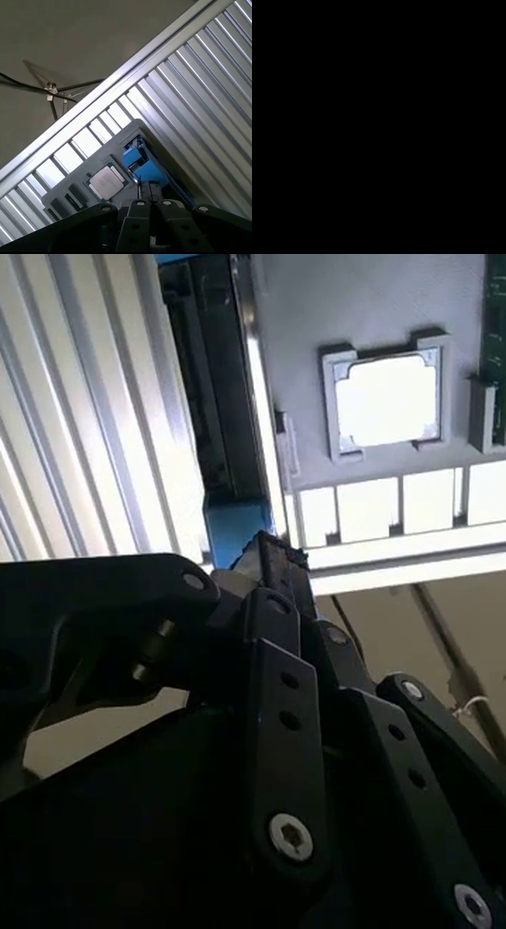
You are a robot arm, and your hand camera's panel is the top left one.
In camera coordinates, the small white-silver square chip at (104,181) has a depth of 330 millimeters.
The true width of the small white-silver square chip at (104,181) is 38 millimeters.
